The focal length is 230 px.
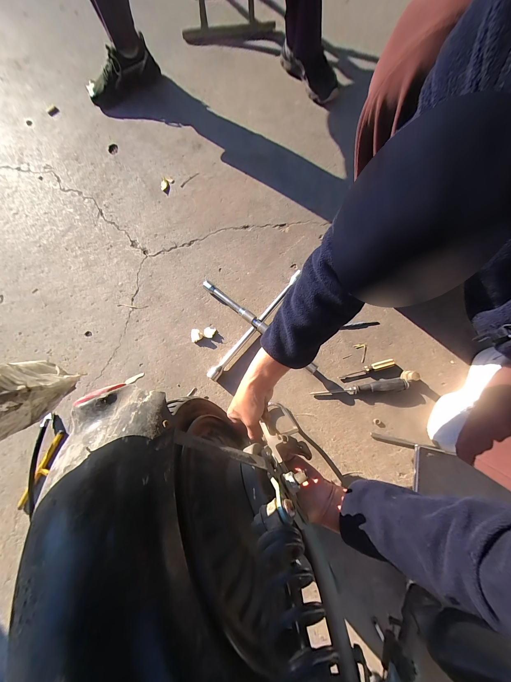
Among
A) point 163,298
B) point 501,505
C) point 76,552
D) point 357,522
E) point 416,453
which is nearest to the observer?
point 76,552

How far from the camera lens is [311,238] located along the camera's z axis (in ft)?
1.883

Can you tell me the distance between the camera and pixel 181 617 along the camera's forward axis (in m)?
0.136

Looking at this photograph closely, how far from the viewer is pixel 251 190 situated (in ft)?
1.973

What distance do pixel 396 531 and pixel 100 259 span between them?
0.774 m

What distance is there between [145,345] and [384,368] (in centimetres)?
54.0

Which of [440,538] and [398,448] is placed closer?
[440,538]

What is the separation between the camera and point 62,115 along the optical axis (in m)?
0.646

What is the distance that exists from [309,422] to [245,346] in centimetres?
21.8

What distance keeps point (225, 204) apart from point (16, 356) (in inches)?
24.70

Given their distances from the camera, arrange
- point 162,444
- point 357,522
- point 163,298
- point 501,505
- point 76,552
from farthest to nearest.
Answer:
1. point 163,298
2. point 357,522
3. point 501,505
4. point 162,444
5. point 76,552

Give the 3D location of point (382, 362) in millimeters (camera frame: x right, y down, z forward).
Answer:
(273, 47, 502)

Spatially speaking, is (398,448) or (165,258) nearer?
(398,448)

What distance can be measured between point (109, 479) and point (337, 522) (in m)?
0.328

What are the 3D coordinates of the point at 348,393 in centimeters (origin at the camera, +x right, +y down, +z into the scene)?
(20.1, 11.4, 50.4)

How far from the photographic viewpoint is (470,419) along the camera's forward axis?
394mm

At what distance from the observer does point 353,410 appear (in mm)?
499

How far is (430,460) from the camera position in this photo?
459mm

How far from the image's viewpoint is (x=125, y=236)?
58.8 centimetres

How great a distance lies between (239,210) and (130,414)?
56.0 cm

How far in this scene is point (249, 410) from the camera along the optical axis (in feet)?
1.156

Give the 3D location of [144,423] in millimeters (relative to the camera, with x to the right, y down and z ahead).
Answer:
(-95, 71, 199)

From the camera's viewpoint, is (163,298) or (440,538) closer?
(440,538)
